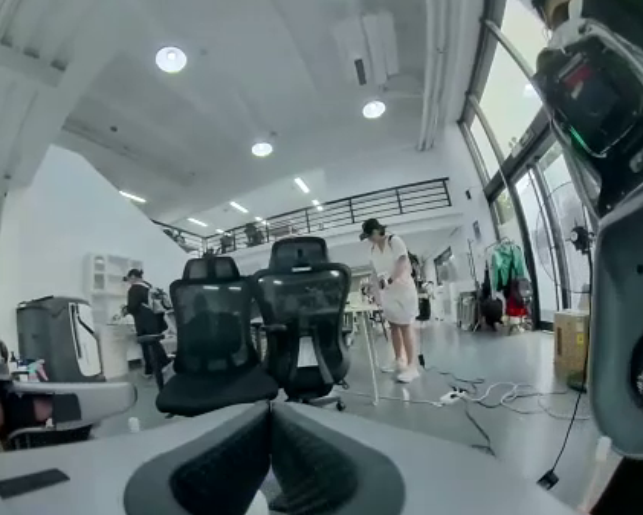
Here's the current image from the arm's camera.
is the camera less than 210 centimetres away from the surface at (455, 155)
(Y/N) N.
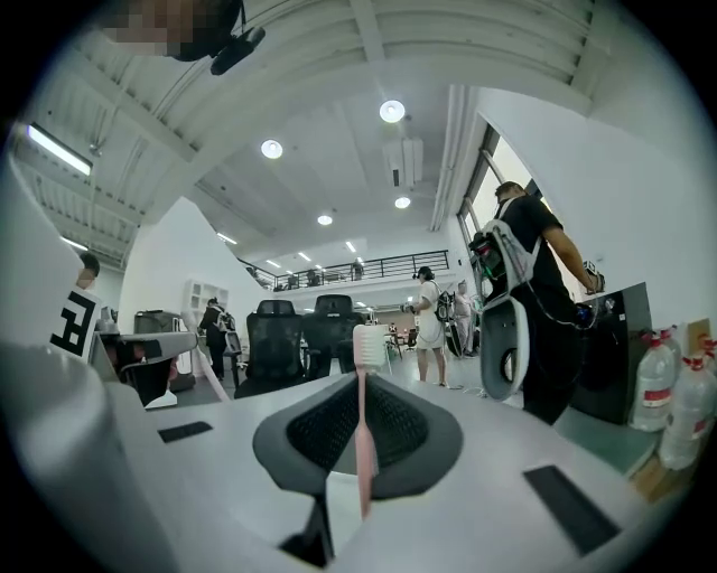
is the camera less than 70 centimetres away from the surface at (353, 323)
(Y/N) N.
